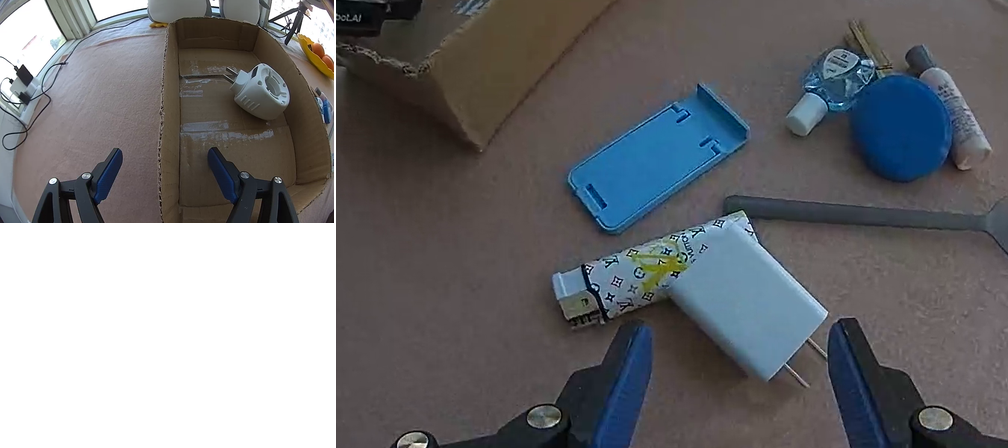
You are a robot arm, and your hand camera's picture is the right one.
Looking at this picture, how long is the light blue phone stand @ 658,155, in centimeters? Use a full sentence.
In the real world, the longest dimension of the light blue phone stand @ 658,155 is about 7.9 cm.

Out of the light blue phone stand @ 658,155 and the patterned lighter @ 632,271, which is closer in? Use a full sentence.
Comparing the light blue phone stand @ 658,155 and the patterned lighter @ 632,271, the smaller distance from the camera belongs to the patterned lighter.

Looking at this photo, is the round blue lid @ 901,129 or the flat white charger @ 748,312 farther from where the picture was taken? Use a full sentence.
Looking at the round blue lid @ 901,129 and the flat white charger @ 748,312, the one further back is the round blue lid.

